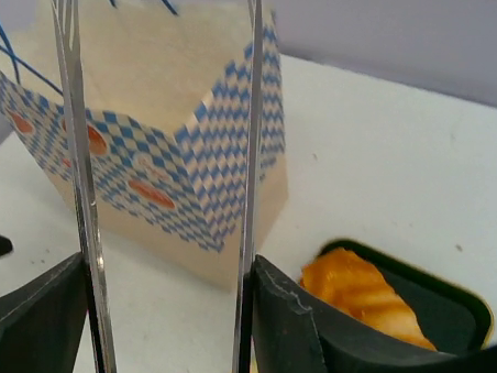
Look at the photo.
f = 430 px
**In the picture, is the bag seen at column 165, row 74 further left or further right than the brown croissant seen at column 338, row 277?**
left

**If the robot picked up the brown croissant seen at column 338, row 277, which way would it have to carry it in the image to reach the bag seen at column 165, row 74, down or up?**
up

